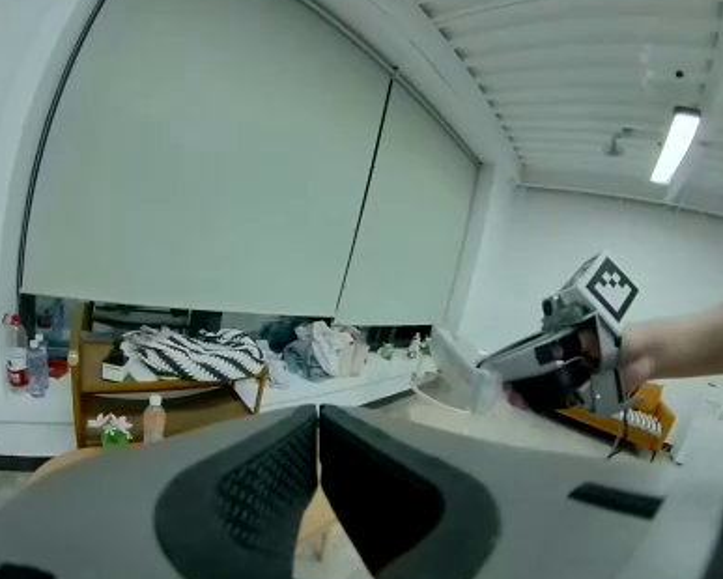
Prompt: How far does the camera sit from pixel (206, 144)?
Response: 1.074 m

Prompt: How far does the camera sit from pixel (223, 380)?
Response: 0.872 m

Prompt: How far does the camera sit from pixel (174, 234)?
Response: 1.089 m

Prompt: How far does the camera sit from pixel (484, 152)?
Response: 2.887 m

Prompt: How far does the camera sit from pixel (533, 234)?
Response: 3.637 m

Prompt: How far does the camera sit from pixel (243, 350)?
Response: 0.976 m

